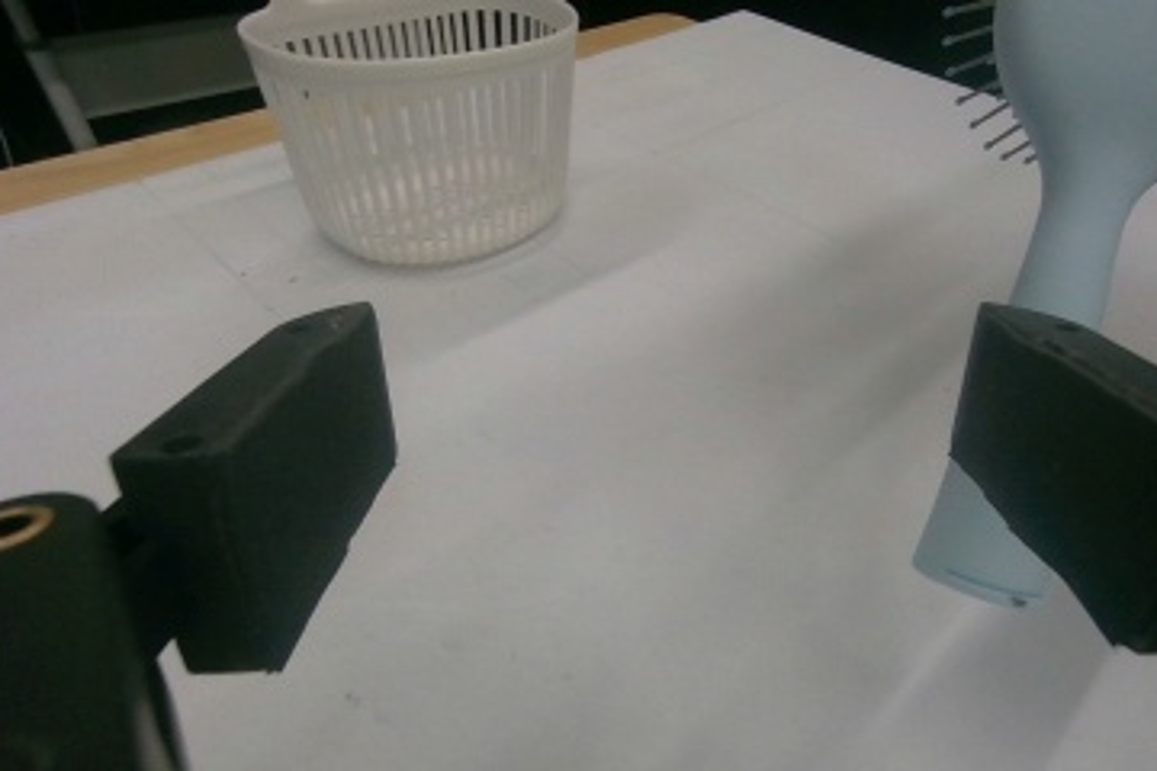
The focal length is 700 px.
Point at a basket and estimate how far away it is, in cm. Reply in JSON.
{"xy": [416, 88], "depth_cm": 26.5}
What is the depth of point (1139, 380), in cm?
7.5
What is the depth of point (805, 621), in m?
0.21
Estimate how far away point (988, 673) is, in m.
0.20
